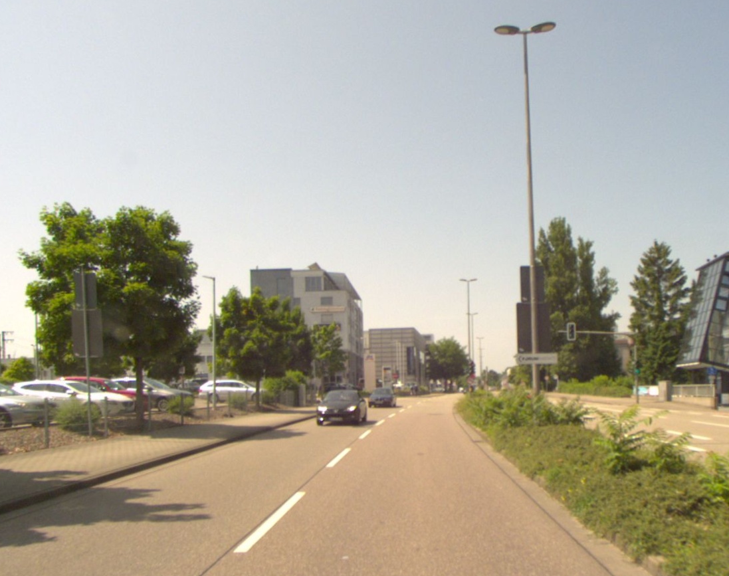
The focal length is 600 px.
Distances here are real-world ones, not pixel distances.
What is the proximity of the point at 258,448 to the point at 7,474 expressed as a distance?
617cm

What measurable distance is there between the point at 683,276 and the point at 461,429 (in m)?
56.3

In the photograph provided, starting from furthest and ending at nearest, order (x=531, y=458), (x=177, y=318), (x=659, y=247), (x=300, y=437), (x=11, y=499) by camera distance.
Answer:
(x=659, y=247)
(x=177, y=318)
(x=300, y=437)
(x=531, y=458)
(x=11, y=499)

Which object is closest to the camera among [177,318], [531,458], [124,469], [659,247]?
[531,458]

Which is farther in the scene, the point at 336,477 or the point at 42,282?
the point at 42,282

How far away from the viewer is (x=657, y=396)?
4714 cm

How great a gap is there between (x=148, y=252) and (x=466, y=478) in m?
13.1

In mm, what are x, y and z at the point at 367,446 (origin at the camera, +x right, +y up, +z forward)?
(118, -4259, 15786)

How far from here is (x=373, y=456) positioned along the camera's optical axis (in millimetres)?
13623

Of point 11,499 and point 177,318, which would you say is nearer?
point 11,499

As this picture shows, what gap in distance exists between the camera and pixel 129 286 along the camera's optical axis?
63.1 feet

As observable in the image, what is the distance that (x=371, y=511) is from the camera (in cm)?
766

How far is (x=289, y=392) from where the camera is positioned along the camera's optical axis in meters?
36.1

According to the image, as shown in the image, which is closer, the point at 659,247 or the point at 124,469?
the point at 124,469

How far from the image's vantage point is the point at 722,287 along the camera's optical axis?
51322 mm

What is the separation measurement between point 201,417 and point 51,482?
1462cm

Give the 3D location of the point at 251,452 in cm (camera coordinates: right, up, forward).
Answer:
(-281, -418, 1515)

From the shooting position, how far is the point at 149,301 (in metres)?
19.9

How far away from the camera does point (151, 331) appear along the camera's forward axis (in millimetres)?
18364

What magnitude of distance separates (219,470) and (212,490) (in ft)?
8.08

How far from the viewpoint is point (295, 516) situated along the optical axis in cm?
750

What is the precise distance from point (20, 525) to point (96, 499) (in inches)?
65.6

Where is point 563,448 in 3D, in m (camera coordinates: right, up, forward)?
(3.57, -2.85, 10.20)
